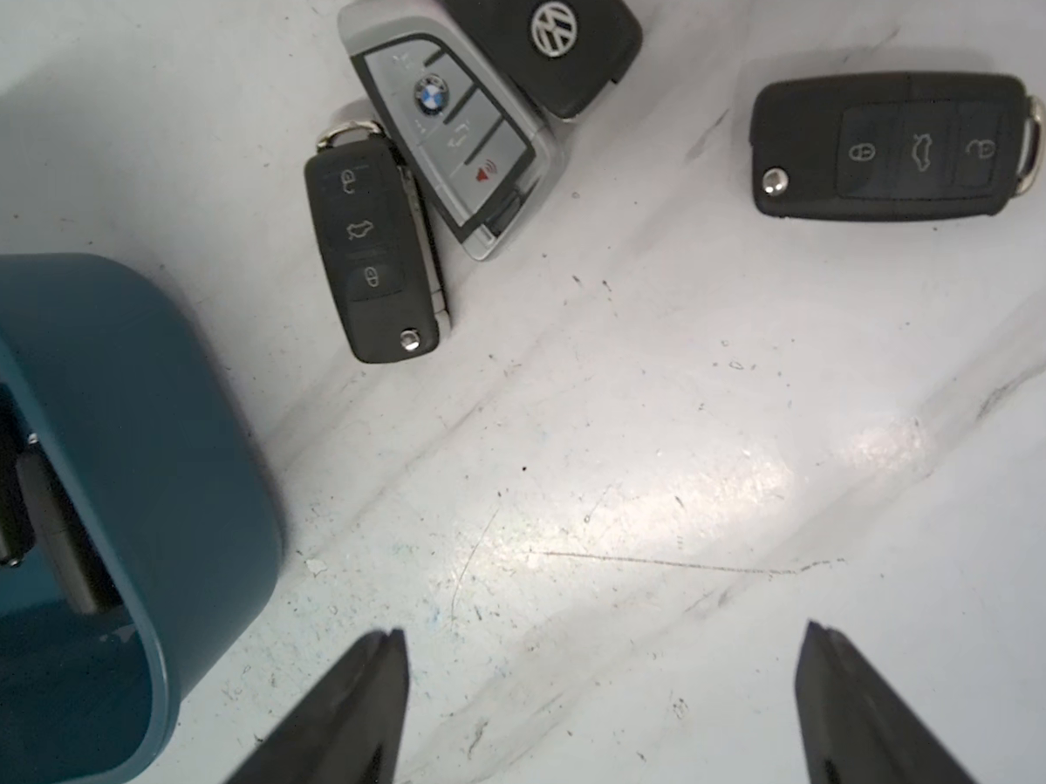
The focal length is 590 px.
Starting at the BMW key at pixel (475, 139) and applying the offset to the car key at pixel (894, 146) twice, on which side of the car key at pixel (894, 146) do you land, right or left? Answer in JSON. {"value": "right"}
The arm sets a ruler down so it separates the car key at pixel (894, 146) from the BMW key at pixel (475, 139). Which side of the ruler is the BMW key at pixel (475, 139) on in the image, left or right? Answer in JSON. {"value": "left"}
